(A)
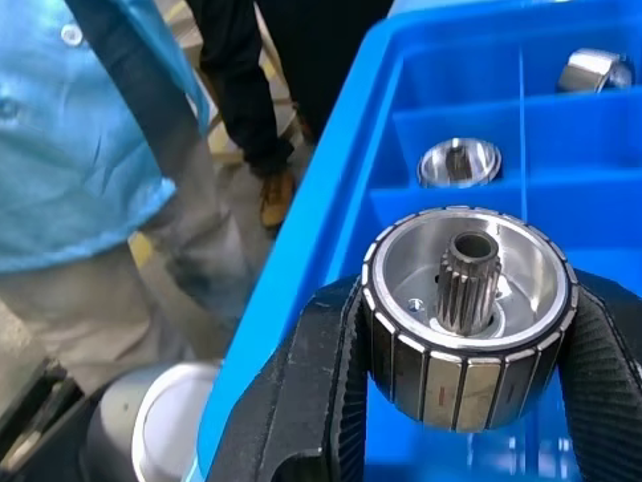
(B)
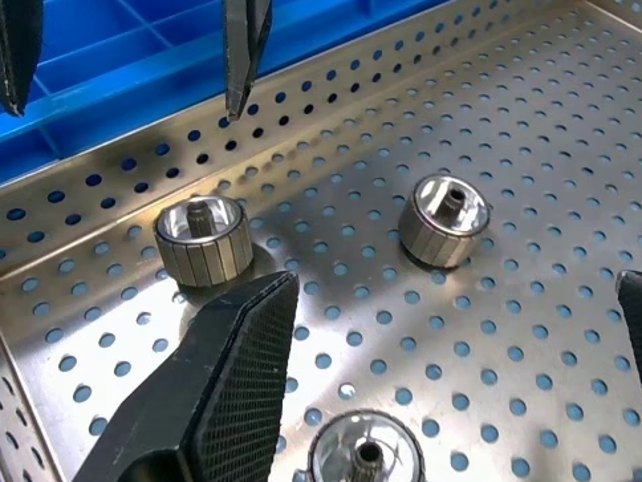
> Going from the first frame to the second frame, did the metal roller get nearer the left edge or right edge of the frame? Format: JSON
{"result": "left edge"}
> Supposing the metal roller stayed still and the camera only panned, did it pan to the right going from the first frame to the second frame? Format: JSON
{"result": "yes"}
